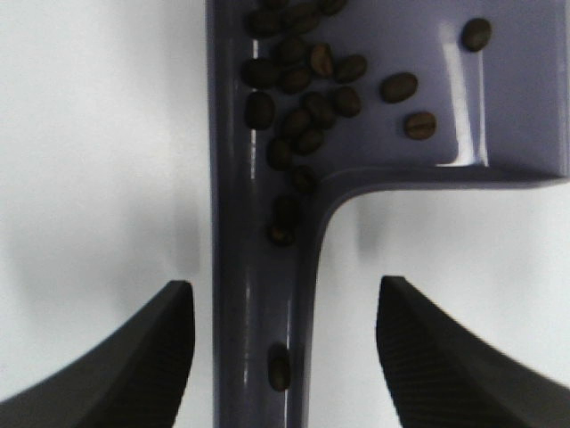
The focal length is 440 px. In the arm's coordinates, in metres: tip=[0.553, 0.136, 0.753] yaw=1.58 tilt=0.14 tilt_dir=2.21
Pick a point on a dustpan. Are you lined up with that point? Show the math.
Dustpan: at (356, 152)
Going straight down, the gripper lands at: (272, 267)
Offset right in the picture ≈ 0.027 m
Offset up in the picture ≈ 0.039 m
Picture right, in the arm's axes = (cos(yaw), sin(yaw)) = (cos(1.58), sin(1.58)) = (-0.009, 1.000)
Picture up, in the arm's axes = (-sin(yaw), cos(yaw)) = (-1.000, -0.009)
Move = offset right × picture right + offset up × picture up = 0.027 × (-0.009, 1.000) + 0.039 × (-1.000, -0.009) = (-0.039, 0.027) m
Goal = tip + move = (0.553, 0.136) + (-0.039, 0.027) = (0.514, 0.163) m
Distance to move = √((-0.039)² + 0.027²) = 0.047 m
Lined up (within 0.02 m)? 0.047 ≥ 0.02, so no
